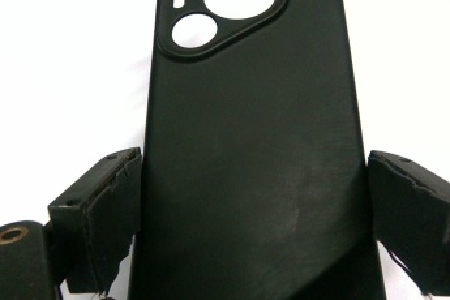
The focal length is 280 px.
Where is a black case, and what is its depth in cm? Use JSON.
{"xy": [255, 244], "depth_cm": 7.8}
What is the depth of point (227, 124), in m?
0.089
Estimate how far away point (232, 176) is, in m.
0.084
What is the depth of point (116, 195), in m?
0.072
